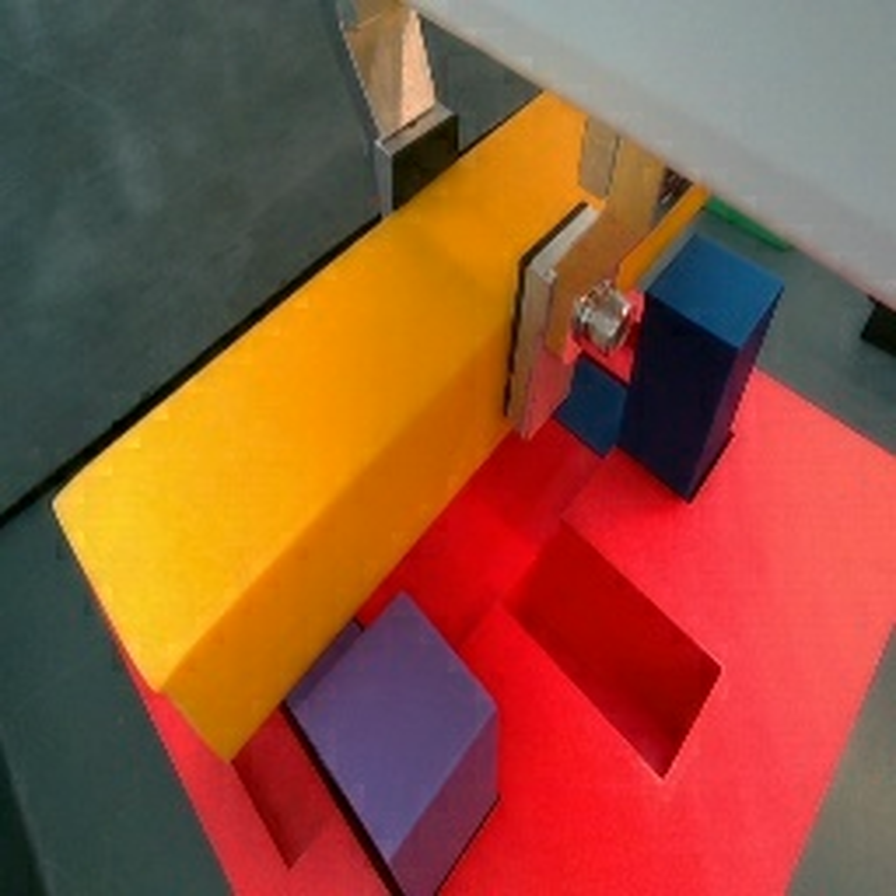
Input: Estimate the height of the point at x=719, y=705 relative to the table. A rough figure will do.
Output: Its height is 2 inches.
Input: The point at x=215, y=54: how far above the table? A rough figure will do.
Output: It's 4 inches up.
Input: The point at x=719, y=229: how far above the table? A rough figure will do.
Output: Its height is 0 inches.
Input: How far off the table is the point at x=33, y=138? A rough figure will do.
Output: It's 4 inches up.
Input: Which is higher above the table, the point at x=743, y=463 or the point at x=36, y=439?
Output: The point at x=743, y=463 is higher.
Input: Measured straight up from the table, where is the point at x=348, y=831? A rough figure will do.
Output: It's 2 inches up.
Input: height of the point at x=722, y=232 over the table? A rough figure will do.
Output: Its height is 0 inches.
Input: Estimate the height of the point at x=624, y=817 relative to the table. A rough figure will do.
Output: It's 2 inches up.
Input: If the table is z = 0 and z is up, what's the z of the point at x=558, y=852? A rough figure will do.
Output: It's 2 inches up.
